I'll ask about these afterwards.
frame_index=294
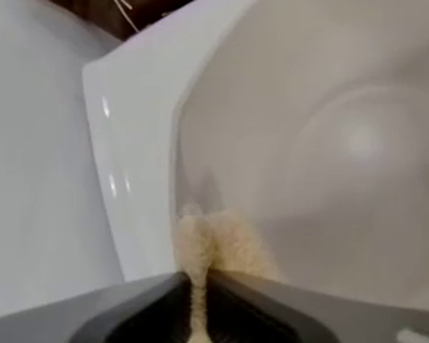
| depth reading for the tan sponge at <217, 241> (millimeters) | 123 |
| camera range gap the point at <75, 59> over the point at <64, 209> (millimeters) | 60 |
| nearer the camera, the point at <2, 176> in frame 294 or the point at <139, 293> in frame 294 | point at <139, 293> in frame 294 |
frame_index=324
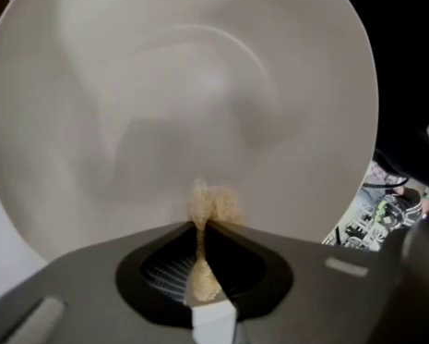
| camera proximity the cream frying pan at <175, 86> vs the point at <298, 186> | cream frying pan at <175, 86> |
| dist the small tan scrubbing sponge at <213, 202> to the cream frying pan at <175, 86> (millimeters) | 112 |
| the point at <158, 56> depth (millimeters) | 94 |
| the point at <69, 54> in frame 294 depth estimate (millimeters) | 224 |
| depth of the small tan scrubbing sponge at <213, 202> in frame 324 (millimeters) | 120 |
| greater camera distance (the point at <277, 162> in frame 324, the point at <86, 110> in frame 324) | point at <277, 162> in frame 324 |
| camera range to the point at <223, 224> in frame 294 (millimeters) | 127 |
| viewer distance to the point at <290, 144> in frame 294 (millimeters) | 180 |
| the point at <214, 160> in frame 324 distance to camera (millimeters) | 142 |
